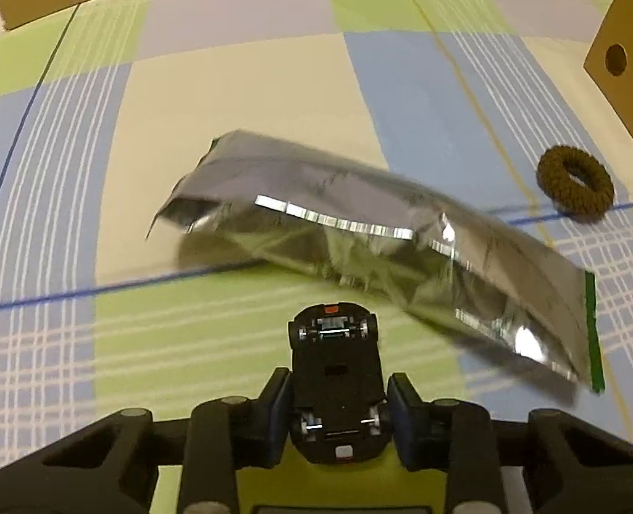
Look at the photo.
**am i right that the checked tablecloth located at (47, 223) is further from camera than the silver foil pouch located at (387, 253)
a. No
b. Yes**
b. Yes

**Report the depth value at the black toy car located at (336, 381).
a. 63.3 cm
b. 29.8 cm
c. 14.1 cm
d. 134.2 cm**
c. 14.1 cm

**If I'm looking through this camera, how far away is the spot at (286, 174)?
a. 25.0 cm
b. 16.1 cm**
b. 16.1 cm

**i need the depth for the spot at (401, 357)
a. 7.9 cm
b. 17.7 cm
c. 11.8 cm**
b. 17.7 cm

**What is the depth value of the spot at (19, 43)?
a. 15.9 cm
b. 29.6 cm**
b. 29.6 cm

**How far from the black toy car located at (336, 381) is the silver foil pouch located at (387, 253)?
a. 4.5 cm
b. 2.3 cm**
a. 4.5 cm

